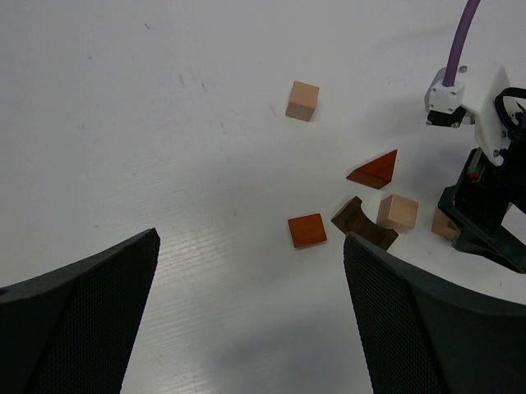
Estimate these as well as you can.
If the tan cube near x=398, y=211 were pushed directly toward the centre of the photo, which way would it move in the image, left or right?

left

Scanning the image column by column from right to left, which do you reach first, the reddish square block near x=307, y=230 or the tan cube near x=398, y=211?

the tan cube

